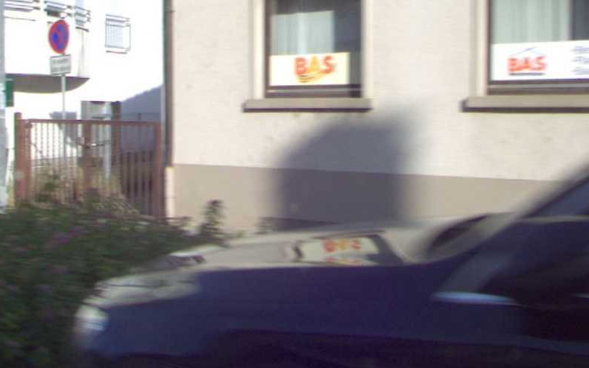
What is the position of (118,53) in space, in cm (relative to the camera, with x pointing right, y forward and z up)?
(-549, 2232, 392)

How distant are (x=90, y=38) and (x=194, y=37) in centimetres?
1315

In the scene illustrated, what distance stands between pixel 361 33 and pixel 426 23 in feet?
3.60

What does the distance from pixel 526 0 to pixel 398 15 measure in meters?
1.30

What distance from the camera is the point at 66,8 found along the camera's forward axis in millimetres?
19586

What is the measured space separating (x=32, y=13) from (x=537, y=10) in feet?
47.7

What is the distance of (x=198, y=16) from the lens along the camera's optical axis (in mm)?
9079

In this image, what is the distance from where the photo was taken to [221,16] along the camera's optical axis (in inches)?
351

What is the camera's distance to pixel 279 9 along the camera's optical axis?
29.6ft

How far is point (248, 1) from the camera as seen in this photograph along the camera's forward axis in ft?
28.5

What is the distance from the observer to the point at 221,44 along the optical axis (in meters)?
8.96

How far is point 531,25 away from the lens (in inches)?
301

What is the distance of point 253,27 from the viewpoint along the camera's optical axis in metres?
8.67

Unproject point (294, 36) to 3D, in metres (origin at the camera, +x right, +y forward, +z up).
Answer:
(-0.02, 8.97, 1.75)

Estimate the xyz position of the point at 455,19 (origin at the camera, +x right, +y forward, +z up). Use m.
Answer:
(1.63, 7.50, 1.61)

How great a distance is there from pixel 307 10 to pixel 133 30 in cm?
1519

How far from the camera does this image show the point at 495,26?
24.9ft
